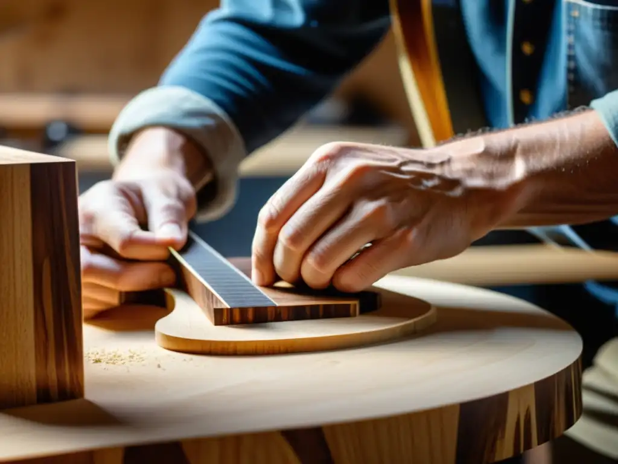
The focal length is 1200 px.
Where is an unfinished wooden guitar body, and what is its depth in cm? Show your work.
Position in the image: (273, 312)
Edge pixels: (166, 302), (434, 321)
Apparent span = √((434 − 166)² + (321 − 302)²) = 269 px
Physical span ≈ 15.5 cm
Depth = focal length × physical span / apparent span = 1200 × 15.5 / 269 = 69.1 cm
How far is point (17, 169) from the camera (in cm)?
58.4
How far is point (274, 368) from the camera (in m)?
0.634
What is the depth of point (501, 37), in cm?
95.2
